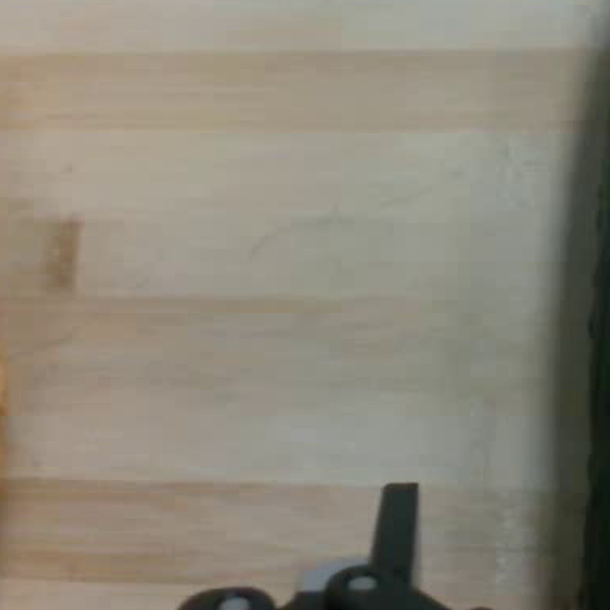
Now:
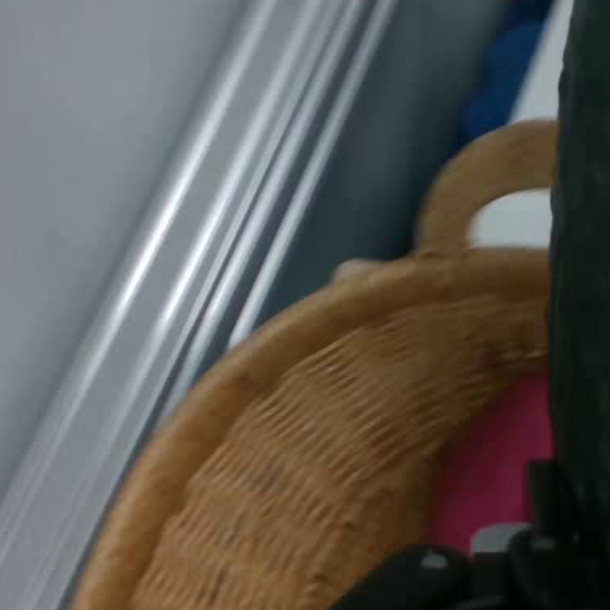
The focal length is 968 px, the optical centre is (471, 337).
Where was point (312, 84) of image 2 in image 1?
out of view
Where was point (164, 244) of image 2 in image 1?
out of view
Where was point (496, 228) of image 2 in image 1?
out of view
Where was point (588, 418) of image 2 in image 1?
moved
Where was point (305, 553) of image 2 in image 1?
out of view
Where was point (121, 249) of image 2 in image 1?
out of view
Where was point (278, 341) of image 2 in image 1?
out of view
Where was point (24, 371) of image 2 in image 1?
out of view
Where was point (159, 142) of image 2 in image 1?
out of view
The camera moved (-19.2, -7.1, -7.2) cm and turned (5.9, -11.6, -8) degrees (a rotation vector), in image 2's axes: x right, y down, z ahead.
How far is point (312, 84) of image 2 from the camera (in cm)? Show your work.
Match in image 1: out of view, so can't triangulate
Depth by eye ≈ 54.1 cm
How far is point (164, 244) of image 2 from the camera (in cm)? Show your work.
Match in image 1: out of view, so can't triangulate
Depth by eye ≈ 49.3 cm
